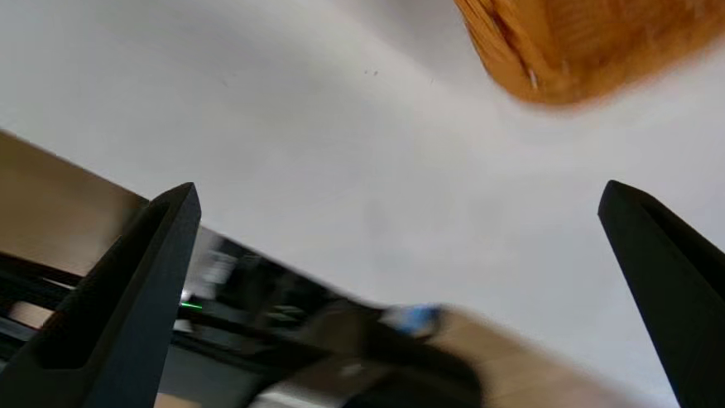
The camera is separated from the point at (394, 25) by 24.4 centimetres.
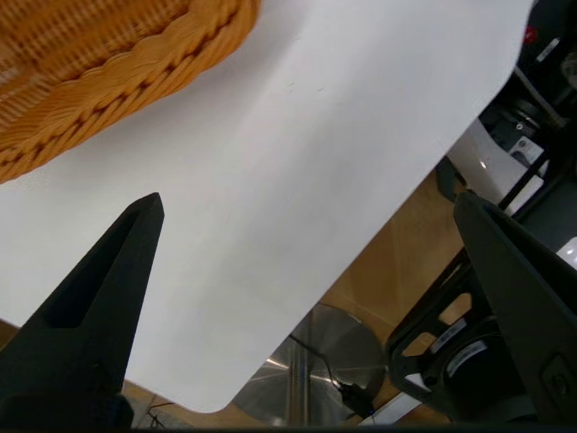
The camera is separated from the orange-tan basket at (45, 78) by 23.7 centimetres.
